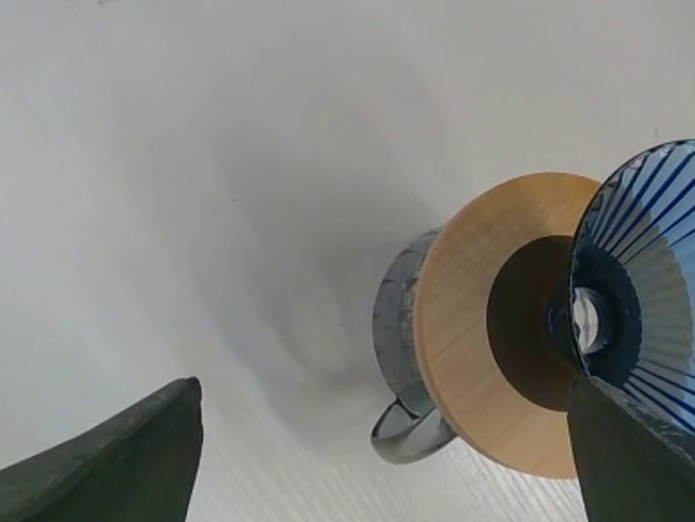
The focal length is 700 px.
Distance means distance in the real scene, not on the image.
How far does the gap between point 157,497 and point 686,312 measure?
194 millimetres

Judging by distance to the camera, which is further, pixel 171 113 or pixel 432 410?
pixel 171 113

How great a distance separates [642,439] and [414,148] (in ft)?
0.95

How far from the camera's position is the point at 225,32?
36.5 cm

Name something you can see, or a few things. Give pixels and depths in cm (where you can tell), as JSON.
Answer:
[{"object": "round wooden disc", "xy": [492, 323], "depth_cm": 26.0}, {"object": "glass jug", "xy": [401, 321]}]

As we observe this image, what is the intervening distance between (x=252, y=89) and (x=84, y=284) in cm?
12.7

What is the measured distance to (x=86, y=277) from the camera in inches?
13.00

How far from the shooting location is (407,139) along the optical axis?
380mm

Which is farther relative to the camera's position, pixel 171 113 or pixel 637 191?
pixel 171 113

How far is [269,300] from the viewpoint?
34.9 cm

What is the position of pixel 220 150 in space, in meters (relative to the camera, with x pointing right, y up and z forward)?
(-0.063, 0.054, 0.355)

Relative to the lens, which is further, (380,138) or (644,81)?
(644,81)

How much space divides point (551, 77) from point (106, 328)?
0.28 m

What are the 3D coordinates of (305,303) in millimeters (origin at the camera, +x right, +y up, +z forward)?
(-21, -22, 353)

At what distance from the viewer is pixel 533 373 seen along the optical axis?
0.843 ft

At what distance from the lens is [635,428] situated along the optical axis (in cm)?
10.7

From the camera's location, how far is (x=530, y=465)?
25.4cm

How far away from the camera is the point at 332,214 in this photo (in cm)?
36.4
